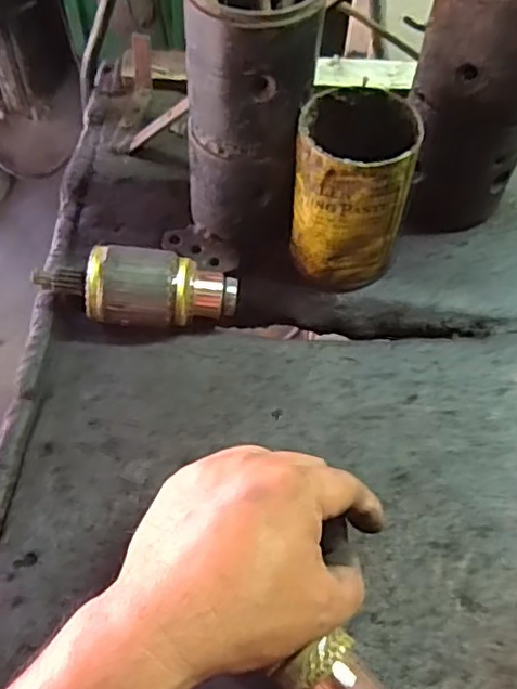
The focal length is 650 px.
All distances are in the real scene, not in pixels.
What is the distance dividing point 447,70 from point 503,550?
0.30 metres

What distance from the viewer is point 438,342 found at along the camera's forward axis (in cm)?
48.0

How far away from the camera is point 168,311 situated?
0.44 meters

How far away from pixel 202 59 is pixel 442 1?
152 mm

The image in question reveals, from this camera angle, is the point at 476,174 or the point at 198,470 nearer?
the point at 198,470

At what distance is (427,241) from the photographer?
52.1 centimetres

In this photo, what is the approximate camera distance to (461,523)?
15.71 inches

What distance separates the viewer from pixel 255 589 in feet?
0.90

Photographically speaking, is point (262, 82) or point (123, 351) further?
point (123, 351)

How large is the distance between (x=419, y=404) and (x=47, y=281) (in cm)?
26.7

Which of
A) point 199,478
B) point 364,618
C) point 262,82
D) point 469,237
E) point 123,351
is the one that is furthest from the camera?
point 469,237

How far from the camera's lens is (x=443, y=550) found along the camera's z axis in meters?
0.39

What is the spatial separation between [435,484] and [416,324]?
12.8cm

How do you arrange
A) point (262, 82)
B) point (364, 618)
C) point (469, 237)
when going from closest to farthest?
point (364, 618), point (262, 82), point (469, 237)

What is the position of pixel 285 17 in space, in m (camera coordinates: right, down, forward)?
(0.013, -0.173, 0.370)

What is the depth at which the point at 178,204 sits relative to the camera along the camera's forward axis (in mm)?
531

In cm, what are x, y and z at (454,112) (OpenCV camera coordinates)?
(12.6, -14.8, 44.9)

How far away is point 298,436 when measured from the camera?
1.398 feet

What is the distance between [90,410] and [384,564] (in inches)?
8.30

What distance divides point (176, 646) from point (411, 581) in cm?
16.9

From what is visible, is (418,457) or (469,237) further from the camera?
(469,237)

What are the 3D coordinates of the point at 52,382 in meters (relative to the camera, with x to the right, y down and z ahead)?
(-0.141, 0.028, 0.437)

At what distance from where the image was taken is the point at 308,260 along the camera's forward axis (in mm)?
476
